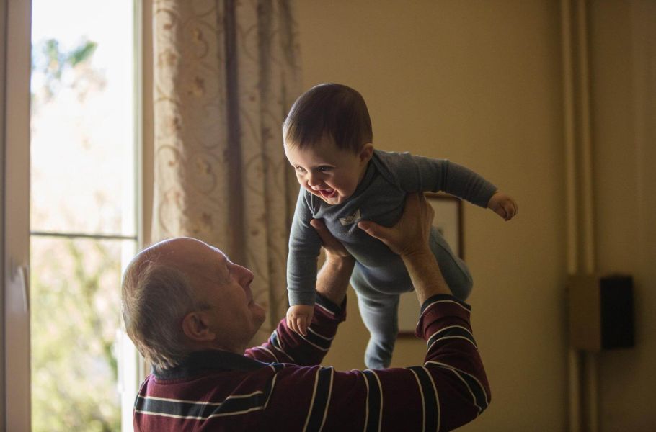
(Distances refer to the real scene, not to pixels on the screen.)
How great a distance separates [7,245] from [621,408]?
305cm

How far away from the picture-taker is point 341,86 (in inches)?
54.8

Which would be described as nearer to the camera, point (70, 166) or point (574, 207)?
point (70, 166)

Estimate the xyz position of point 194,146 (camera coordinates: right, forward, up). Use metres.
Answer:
(-0.46, 2.45, 0.24)

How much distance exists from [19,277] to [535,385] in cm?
264

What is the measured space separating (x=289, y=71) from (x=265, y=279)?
811 mm

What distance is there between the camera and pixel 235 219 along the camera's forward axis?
2602 millimetres

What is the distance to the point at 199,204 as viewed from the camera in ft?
7.95

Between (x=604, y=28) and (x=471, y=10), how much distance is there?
77cm

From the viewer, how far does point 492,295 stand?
359 centimetres

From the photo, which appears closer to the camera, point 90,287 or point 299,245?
point 299,245

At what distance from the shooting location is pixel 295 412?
3.92 ft

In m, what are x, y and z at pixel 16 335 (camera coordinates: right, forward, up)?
(-0.98, 2.24, -0.38)

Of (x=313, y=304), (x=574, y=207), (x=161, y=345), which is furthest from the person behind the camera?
(x=574, y=207)

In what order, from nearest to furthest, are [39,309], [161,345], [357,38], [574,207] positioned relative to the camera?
[161,345]
[39,309]
[357,38]
[574,207]

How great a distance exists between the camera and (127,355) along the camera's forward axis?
2.60m

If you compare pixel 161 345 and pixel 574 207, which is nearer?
pixel 161 345

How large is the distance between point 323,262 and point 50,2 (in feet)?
4.60

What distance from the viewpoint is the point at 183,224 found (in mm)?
2396

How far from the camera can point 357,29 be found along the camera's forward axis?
3.23m

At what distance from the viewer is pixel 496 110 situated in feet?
12.1

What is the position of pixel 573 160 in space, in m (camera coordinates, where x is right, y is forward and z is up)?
(1.33, 3.84, 0.30)

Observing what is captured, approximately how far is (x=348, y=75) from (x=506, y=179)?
1087mm
